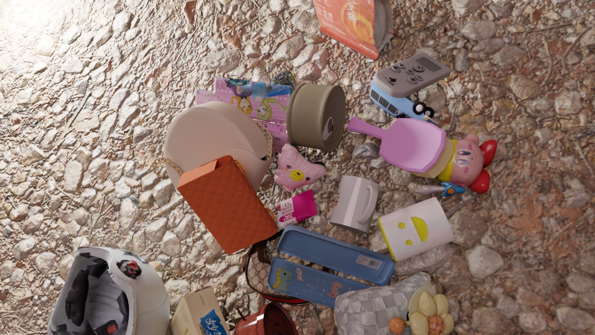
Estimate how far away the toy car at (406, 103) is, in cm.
81.4
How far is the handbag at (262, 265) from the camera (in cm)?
80.8
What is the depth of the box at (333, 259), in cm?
73.3
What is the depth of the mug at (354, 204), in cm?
76.7
